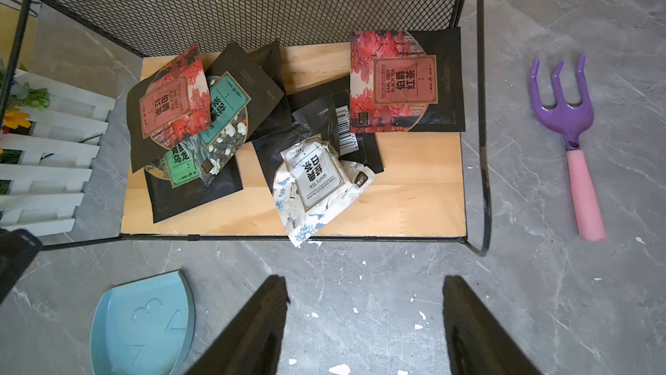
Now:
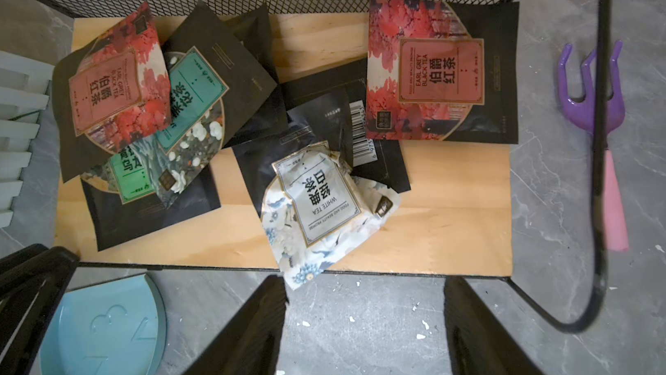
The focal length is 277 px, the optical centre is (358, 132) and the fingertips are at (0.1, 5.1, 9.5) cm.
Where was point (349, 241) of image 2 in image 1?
[336, 206]
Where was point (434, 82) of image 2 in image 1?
[399, 88]
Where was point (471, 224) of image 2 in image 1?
[432, 196]
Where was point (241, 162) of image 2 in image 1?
[258, 153]
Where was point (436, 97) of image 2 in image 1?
[401, 100]
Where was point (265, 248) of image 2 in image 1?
[275, 219]
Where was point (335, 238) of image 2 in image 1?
[325, 203]
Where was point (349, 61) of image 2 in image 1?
[338, 77]
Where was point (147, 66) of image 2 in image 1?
[194, 86]
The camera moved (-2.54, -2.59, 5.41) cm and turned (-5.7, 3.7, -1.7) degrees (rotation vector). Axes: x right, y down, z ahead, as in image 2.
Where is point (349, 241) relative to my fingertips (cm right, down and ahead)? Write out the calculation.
Match in image 1: (336, 206)
Lens distortion: small
Corrected for the turn = (336, 206) rotated by (5.7, -3.7, 1.7) degrees = (317, 177)
Parallax in y = 177 - 241 = -64 px
Pixels from centre = 177 - 132 = 45 px
Depth = (focal length * move down - pixels from centre * move ahead) / parallax = (277 * (-2.59) - 45 * 5.41) / (-64) = (-717.43 - 243.45) / (-64) = -960.88 / (-64) = 15.0 cm
Right of the camera: about -0.5 cm
Down from the camera: about 5.5 cm
Offset = (right, down, depth) - fingertips = (-0.5, 5.5, 15.0) - (0.1, 5.1, 9.5) = (-0.6, 0.4, 5.5) cm
Would the fingertips close on that exact spot? no
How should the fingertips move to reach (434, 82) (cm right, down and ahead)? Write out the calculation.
Match in image 1: (399, 88)
Lens distortion: small
Corrected for the turn = (399, 88) rotated by (5.7, -3.7, 1.7) degrees = (383, 61)
Parallax in x = 383 - 434 = -51 px
Pixels from centre = 383 - 358 = 25 px
Depth = (focal length * move right - pixels from centre * move ahead) / parallax = (277 * (-2.54) - 25 * 5.41) / (-51) = (-703.58 - 135.25) / (-51) = -838.83 / (-51) = 16.4 cm
Right of the camera: about 4.5 cm
Down from the camera: about -2.8 cm
Offset = (right, down, depth) - fingertips = (4.5, -2.8, 16.4) - (0.1, 5.1, 9.5) = (4.4, -7.9, 6.9) cm
Would the fingertips close on that exact spot? no
